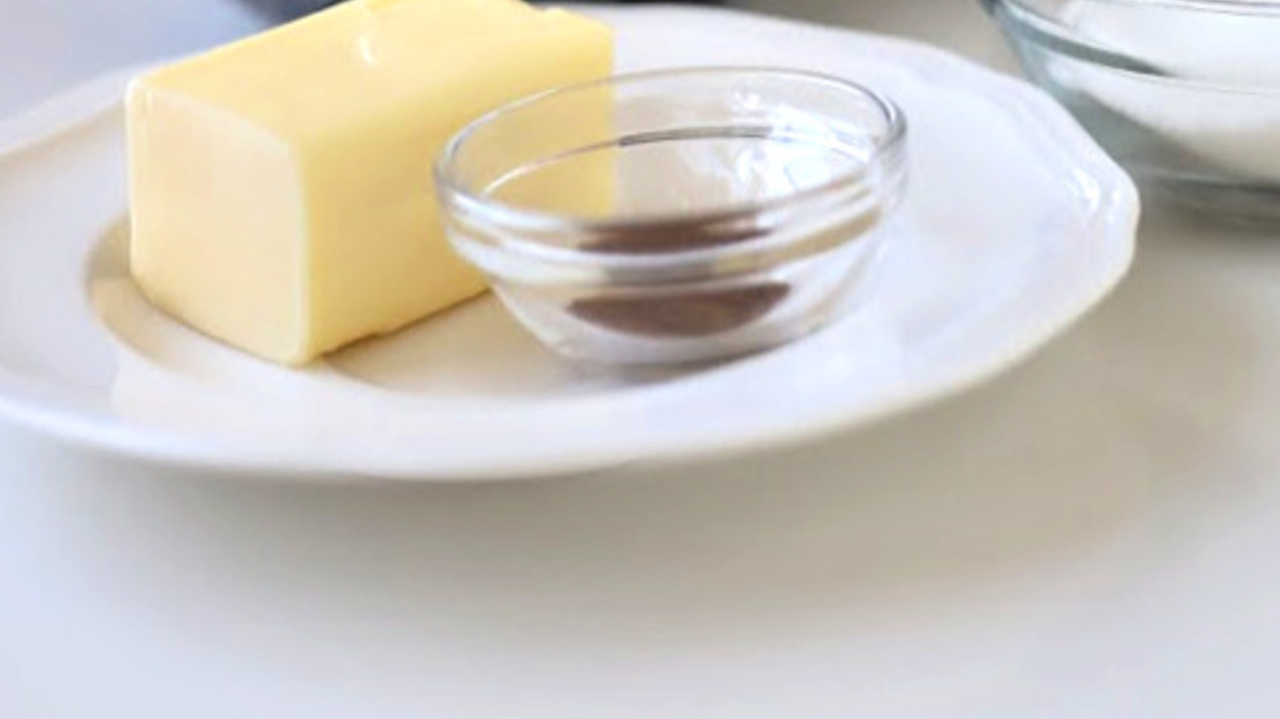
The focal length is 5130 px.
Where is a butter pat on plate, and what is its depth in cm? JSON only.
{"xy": [329, 162], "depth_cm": 79.8}
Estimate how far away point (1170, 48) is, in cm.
85.9
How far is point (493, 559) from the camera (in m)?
0.79
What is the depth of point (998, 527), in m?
0.79
